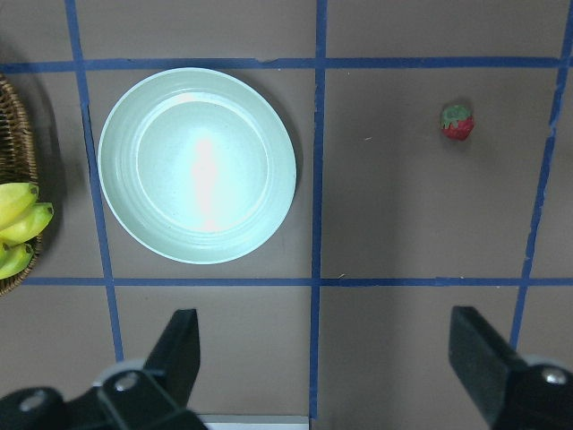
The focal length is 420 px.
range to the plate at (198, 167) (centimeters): 44
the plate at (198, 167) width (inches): 8
